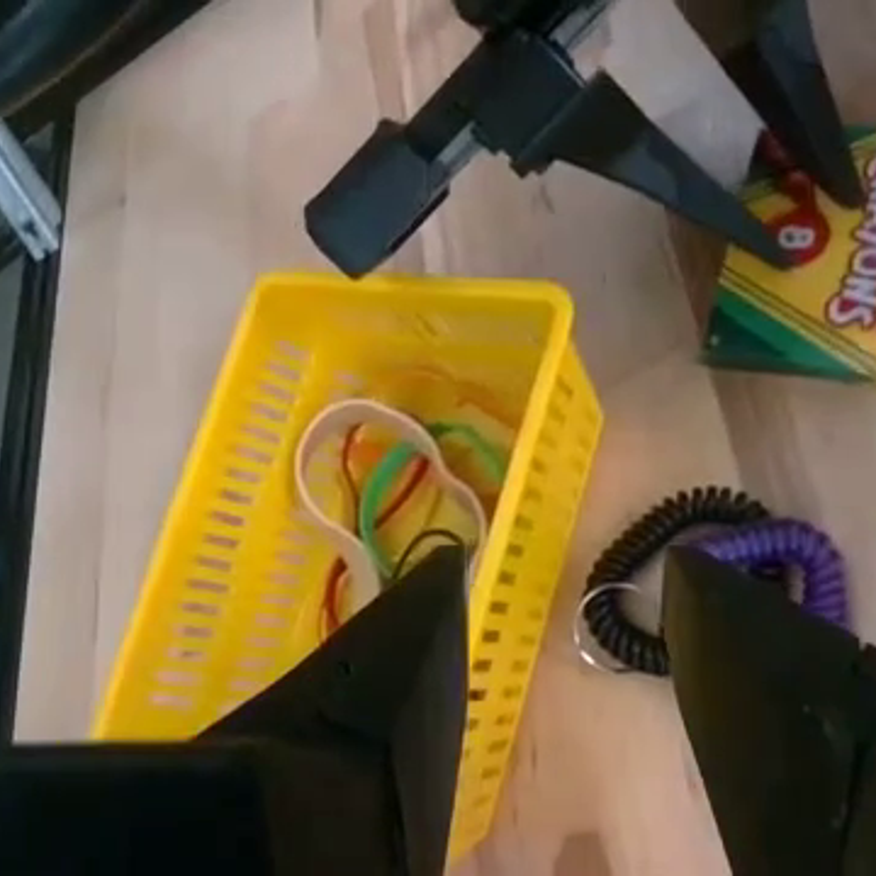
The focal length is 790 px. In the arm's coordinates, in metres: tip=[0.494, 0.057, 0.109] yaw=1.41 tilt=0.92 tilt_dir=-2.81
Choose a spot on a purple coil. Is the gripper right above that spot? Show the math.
Purple coil: at (777, 543)
Spot straight below the gripper: (782, 665)
Offset right in the image ~ 0.005 m
Offset up in the image ~ 0.027 m
Image right, in the arm's axes = (cos(yaw), sin(yaw)) = (cos(1.41), sin(1.41)) = (0.160, 0.987)
Image up, in the arm's axes = (-sin(yaw), cos(yaw)) = (-0.987, 0.160)
Move = offset right * image right + offset up * image up = 0.005 * (0.160, 0.987) + 0.027 * (-0.987, 0.160) = (-0.026, 0.009) m
Goal = tip + move = (0.494, 0.057) + (-0.026, 0.009) = (0.468, 0.066) m
Distance to move = sqrt((-0.026)**2 + 0.009**2) = 0.028 m
Lined up (within 0.02 m)? 0.028 >= 0.02, so no
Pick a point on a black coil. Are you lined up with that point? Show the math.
Black coil: at (709, 507)
Spot straight below the gripper: (782, 665)
Offset right in the image ~ -0.013 m
Offset up in the image ~ 0.041 m
Image right, in the arm's axes = (cos(yaw), sin(yaw)) = (cos(1.41), sin(1.41)) = (0.160, 0.987)
Image up, in the arm's axes = (-sin(yaw), cos(yaw)) = (-0.987, 0.160)
Move = offset right * image right + offset up * image up = -0.013 * (0.160, 0.987) + 0.041 * (-0.987, 0.160) = (-0.043, -0.006) m
Goal = tip + move = (0.494, 0.057) + (-0.043, -0.006) = (0.451, 0.051) m
Distance to move = sqrt((-0.043)**2 + (-0.006)**2) = 0.043 m
Lined up (within 0.02 m)? 0.043 >= 0.02, so no
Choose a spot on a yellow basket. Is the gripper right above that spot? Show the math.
Yellow basket: at (334, 332)
Spot straight below the gripper: (782, 665)
Offset right in the image ~ -0.112 m
Offset up in the image ~ 0.105 m
Image right, in the arm's axes = (cos(yaw), sin(yaw)) = (cos(1.41), sin(1.41)) = (0.160, 0.987)
Image up, in the arm's axes = (-sin(yaw), cos(yaw)) = (-0.987, 0.160)
Move = offset right * image right + offset up * image up = -0.112 * (0.160, 0.987) + 0.105 * (-0.987, 0.160) = (-0.122, -0.094) m
Goal = tip + move = (0.494, 0.057) + (-0.122, -0.094) = (0.372, -0.037) m
Distance to move = sqrt((-0.122)**2 + (-0.094)**2) = 0.154 m
Lined up (within 0.02 m)? 0.154 >= 0.02, so no
